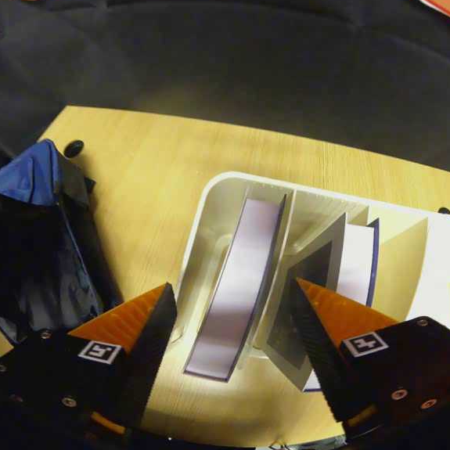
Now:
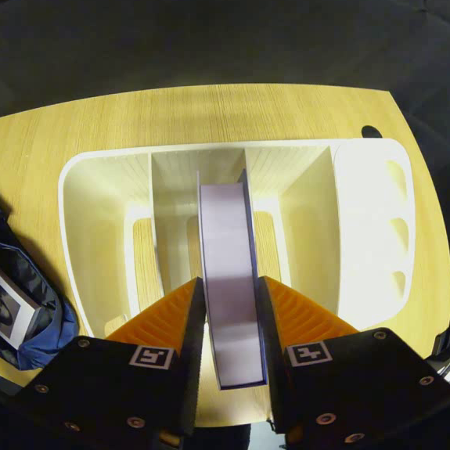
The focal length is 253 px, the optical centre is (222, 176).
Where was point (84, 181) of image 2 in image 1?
[218, 194]
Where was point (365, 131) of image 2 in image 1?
[441, 211]
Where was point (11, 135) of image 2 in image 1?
[118, 129]
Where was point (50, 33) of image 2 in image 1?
[205, 49]
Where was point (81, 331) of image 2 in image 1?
hidden
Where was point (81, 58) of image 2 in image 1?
[223, 83]
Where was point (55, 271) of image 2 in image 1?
[118, 267]
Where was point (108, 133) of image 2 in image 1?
[220, 159]
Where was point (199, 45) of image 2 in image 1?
[330, 102]
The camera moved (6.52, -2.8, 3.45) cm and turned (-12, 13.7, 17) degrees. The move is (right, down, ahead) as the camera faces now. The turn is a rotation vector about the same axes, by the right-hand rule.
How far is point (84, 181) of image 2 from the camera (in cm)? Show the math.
Match in image 1: (218, 194)
Lens distortion: too large to triangulate
Depth by eye ≈ 21.8 cm
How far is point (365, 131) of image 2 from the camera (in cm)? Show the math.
Match in image 1: (441, 211)
Lens distortion: too large to triangulate
Depth by eye ≈ 45.8 cm
